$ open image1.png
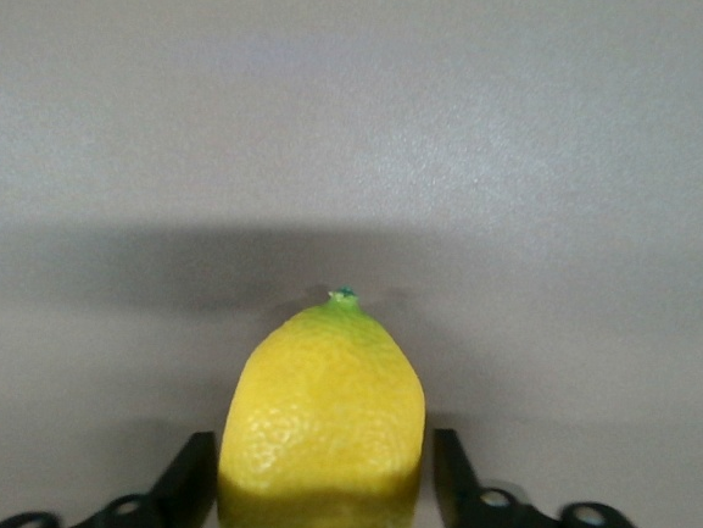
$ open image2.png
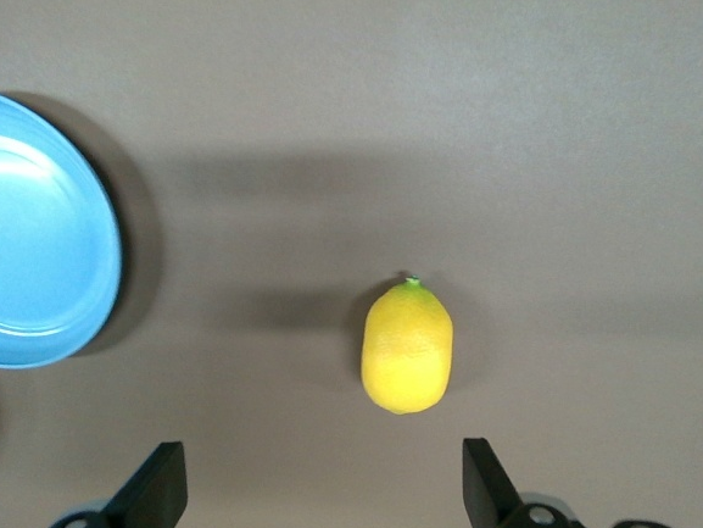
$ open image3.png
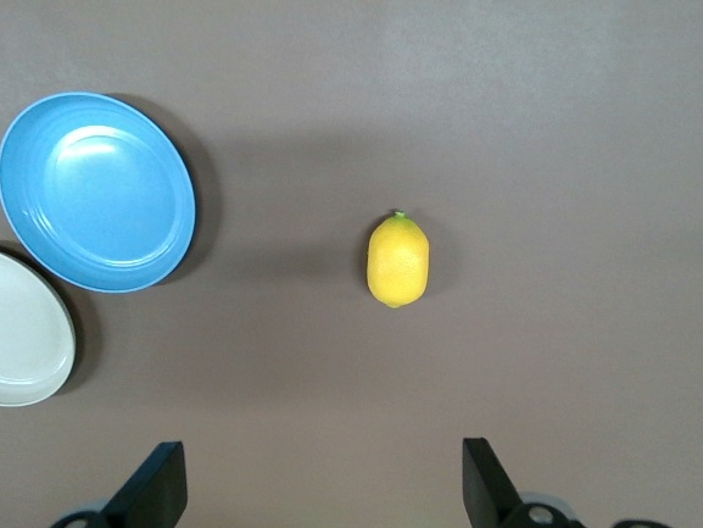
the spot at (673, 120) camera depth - 424 millimeters
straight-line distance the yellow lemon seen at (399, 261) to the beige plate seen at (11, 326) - 448 millimeters
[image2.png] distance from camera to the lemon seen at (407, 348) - 284 millimeters
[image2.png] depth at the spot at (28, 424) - 393 millimeters
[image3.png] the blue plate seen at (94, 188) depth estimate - 479 millimeters
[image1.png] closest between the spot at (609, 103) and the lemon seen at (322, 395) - The lemon seen at (322, 395)
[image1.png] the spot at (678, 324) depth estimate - 162 millimeters
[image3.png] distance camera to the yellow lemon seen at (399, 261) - 426 millimeters
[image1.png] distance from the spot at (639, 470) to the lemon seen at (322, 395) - 131 millimeters
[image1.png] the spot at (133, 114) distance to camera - 162 millimeters
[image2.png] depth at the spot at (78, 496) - 409 millimeters
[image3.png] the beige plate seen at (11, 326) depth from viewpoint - 533 millimeters
